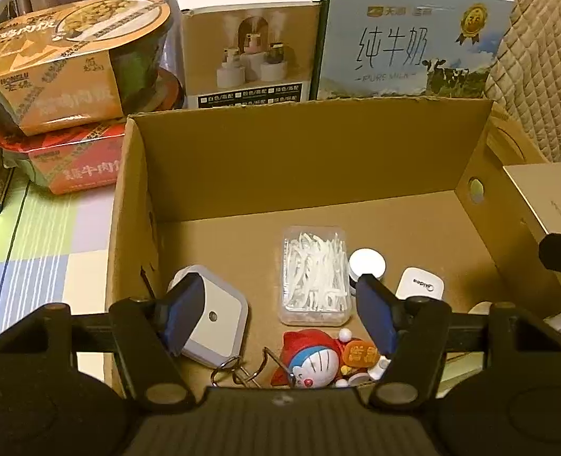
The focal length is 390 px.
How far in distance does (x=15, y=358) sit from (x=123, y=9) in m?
0.334

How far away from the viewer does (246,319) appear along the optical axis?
12.45 inches

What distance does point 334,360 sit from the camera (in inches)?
10.24

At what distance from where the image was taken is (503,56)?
547mm

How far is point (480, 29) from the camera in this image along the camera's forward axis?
39.0cm

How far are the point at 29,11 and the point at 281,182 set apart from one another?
3.846ft

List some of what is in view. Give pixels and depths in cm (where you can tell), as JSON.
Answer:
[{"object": "wire rack", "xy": [241, 373]}, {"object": "small white jar", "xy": [367, 262], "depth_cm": 32.0}, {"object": "open cardboard box", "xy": [302, 162], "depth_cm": 33.9}]

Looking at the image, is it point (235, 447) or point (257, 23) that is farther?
point (257, 23)

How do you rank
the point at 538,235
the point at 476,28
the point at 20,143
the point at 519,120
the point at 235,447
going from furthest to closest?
1. the point at 519,120
2. the point at 476,28
3. the point at 20,143
4. the point at 538,235
5. the point at 235,447

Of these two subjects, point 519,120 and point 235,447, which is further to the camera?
point 519,120

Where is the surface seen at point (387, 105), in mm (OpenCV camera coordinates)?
(89, -100, 306)

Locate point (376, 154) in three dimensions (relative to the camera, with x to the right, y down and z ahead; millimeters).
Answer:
(88, -66, 350)

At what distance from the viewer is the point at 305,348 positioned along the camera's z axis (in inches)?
10.27

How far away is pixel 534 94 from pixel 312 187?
1.888 ft

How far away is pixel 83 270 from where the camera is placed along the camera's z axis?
331 mm

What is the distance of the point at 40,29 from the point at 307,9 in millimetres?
246

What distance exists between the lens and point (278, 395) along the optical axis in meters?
0.064

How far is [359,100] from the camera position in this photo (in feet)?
0.977
